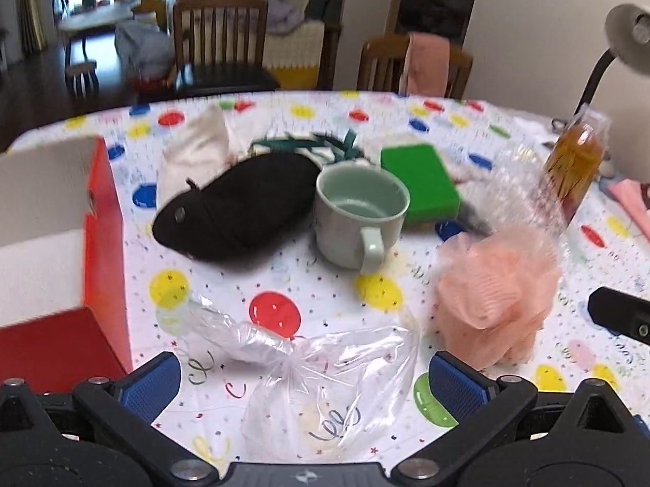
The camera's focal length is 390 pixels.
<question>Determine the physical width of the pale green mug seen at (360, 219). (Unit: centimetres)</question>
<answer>8.2 centimetres.</answer>
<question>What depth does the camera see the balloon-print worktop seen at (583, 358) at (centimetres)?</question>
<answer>32.4 centimetres.</answer>
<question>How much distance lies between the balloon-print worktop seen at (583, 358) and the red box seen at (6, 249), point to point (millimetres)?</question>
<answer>638 millimetres.</answer>
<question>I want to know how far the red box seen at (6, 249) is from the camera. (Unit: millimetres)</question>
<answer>341 millimetres.</answer>
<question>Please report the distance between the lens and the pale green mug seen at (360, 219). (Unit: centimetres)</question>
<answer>31.4 centimetres.</answer>
